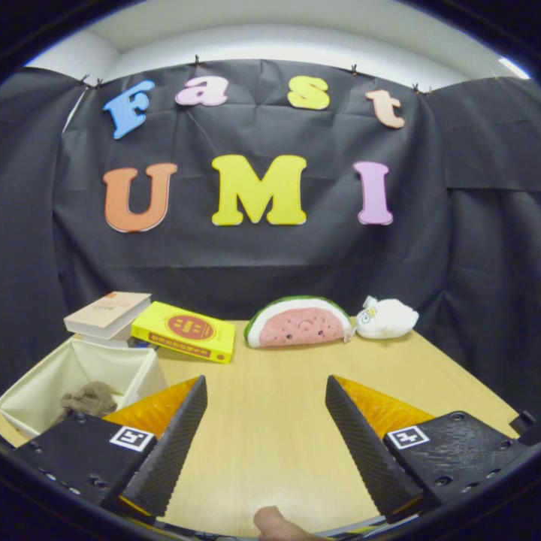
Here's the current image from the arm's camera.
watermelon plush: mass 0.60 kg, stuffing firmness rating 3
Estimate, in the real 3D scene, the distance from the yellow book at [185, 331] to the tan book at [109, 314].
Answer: approximately 237 mm
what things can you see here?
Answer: a watermelon-slice plush, a white plush, some books, a cream bin with something brown in it, colorful letters on a black cloth, a fingertip and two gripper fingers on or around a wooden table.
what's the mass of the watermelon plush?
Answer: 0.60 kg
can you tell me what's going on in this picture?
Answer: a two-fingered gripper is held open over a light wooden table with plush toys, books and a bin on it, in front of a black curtain with colorful letters.
